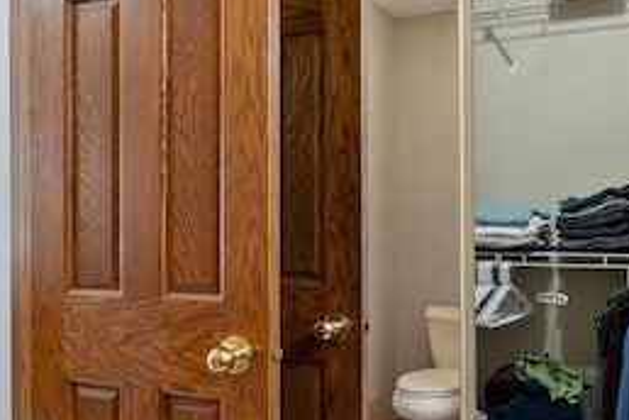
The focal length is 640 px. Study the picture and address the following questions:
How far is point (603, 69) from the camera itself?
268 centimetres

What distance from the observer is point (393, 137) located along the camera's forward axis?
109 inches

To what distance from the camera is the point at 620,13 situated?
2638 mm

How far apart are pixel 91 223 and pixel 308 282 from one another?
497 mm

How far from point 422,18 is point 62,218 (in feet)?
6.25

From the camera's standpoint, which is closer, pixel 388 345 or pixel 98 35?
pixel 98 35

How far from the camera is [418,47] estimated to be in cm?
285

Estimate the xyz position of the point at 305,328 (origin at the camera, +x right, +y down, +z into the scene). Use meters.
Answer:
(-0.01, 0.29, 1.56)

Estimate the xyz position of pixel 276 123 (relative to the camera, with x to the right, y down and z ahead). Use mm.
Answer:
(-57, -158, 1231)

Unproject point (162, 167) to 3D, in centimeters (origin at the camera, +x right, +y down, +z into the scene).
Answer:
(-29, -8, 136)

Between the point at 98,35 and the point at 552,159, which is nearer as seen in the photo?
the point at 98,35

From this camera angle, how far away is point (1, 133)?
5.66 feet

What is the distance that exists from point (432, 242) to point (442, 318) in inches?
13.1

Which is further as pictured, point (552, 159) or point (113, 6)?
point (552, 159)

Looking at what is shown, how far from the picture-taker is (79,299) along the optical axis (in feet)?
4.80

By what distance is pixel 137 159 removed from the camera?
1387 mm

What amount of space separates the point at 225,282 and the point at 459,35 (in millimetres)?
712

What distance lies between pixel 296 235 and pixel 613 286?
1.67 meters

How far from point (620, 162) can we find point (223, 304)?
208 cm

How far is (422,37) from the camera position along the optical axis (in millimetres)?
2840

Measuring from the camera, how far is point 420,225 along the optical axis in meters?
2.71
